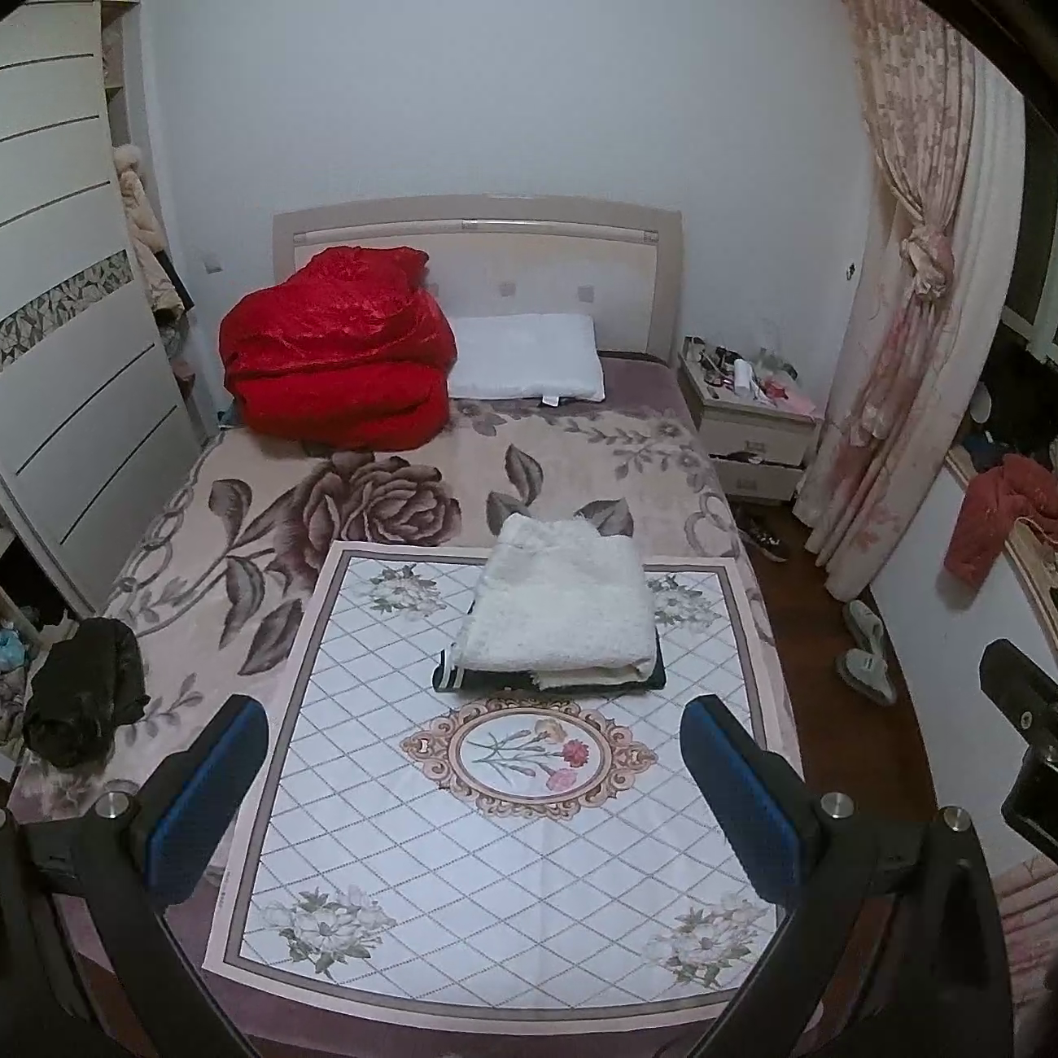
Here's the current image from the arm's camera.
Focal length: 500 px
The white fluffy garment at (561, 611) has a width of twenty-seven centimetres.
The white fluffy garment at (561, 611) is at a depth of seventy centimetres.
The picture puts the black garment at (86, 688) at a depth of sixty-seven centimetres.
